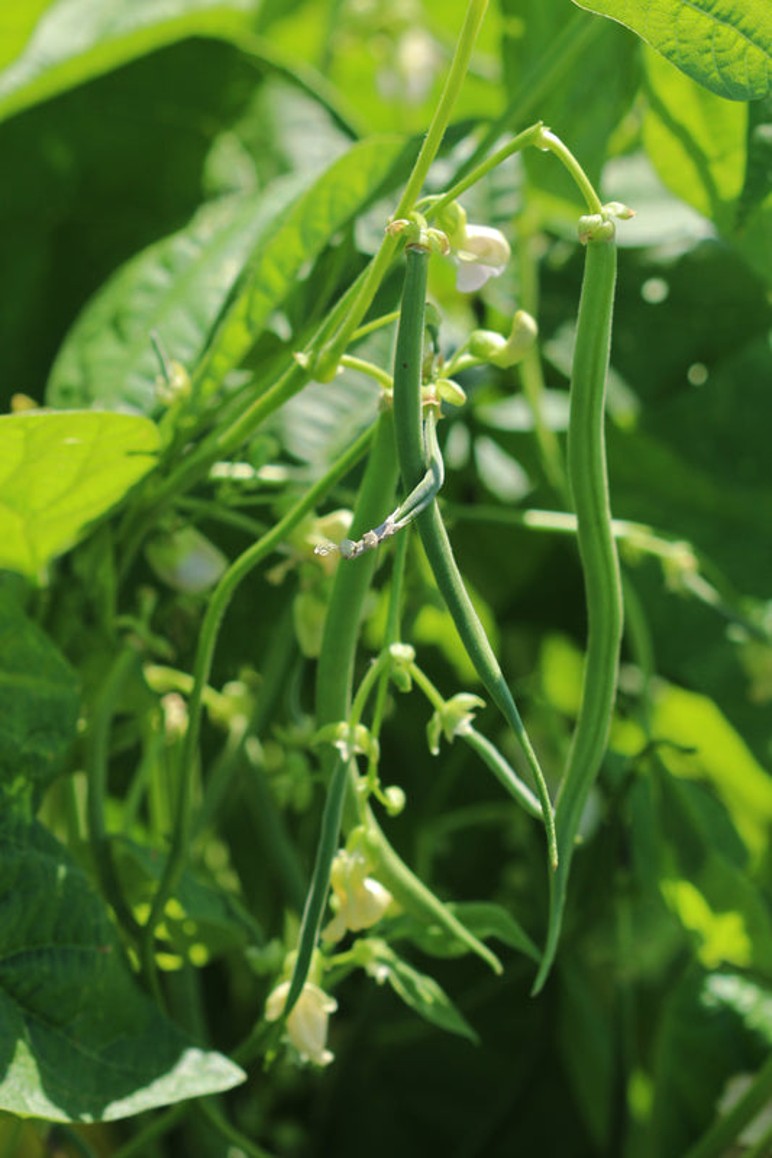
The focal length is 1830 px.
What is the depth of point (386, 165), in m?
0.381
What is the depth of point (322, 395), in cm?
45.0
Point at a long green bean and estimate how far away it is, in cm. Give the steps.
Location: (593, 563)
Opposite edges: (540, 986), (604, 222)
Span in the image = √((604 - 540)² + (986 - 222)²) = 767 px
Actual span ≈ 13.2 cm
Distance from the camera = focal length × actual span / span in the image = 1830 × 13.2 / 767 = 31.5 cm
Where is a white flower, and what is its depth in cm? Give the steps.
Location: (354, 896)
Opposite edges: (352, 931), (357, 853)
Span in the image = √((357 - 352)² + (931 - 853)²) = 78 px
Actual span ≈ 1.4 cm
Distance from the camera = focal length × actual span / span in the image = 1830 × 1.4 / 78 = 32.8 cm
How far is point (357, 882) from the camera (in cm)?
32.2
